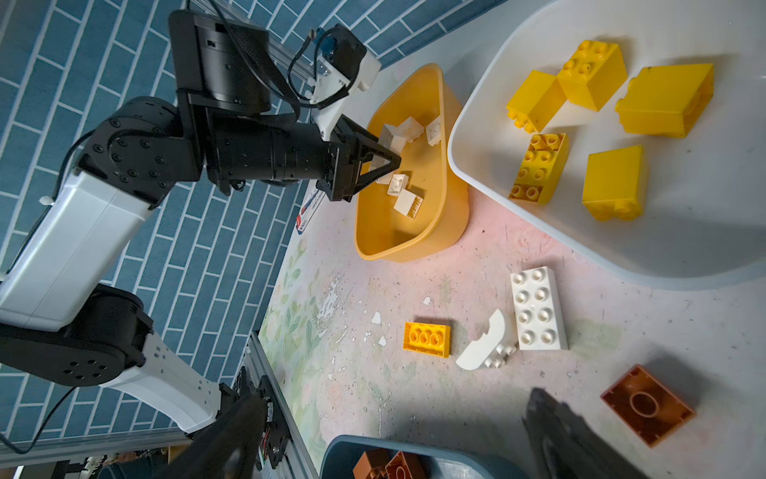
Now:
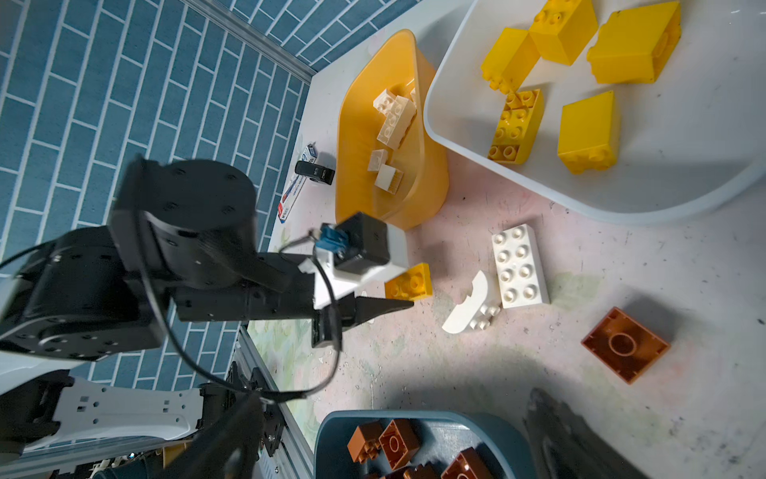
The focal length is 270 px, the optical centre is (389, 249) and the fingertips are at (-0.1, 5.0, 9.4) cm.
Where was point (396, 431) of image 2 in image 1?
[403, 462]
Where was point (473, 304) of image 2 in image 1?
[490, 342]
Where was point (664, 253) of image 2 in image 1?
[691, 312]
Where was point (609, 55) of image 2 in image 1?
[638, 110]
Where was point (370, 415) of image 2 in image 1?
[378, 444]
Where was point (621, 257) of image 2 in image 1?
[645, 311]
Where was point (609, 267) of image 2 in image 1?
[631, 319]
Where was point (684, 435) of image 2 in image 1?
out of view
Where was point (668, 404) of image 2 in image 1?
[691, 472]
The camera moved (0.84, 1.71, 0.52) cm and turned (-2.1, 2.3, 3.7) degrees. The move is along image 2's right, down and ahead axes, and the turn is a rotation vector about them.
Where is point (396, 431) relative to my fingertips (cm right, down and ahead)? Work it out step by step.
Match in image 1: (403, 462)
Lens distortion: small, but non-square pixels can throw off triangulation
Estimated depth ≈ 29.1 cm
Right of the camera ≈ 0.8 cm
Down from the camera ≈ 18.3 cm
From the fingertips = (right, down, depth) - fingertips = (0.8, 18.3, 29.1) - (-0.1, 5.0, 9.4) = (0.9, 13.3, 19.7) cm
Between the fingers? no
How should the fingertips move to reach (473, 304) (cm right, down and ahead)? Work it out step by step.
Match in image 1: (490, 342)
Lens distortion: small, but non-square pixels can throw off triangulation
Estimated depth ≈ 23.7 cm
Right of the camera ≈ 7.4 cm
Down from the camera ≈ 4.5 cm
From the fingertips = (right, down, depth) - fingertips = (7.4, 4.5, 23.7) - (-0.1, 5.0, 9.4) = (7.5, -0.5, 14.3) cm
Between the fingers? no
